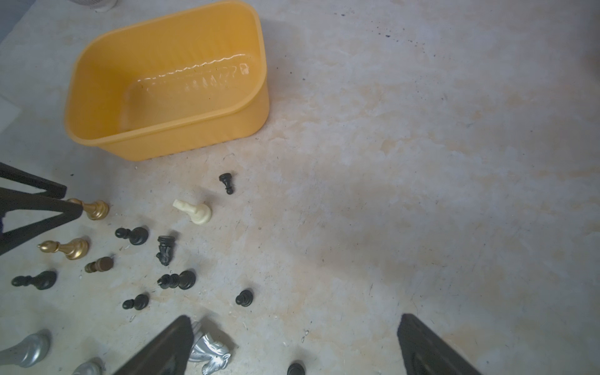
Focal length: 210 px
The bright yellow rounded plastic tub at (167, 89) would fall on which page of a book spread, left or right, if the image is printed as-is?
left
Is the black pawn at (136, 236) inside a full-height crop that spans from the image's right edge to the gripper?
no
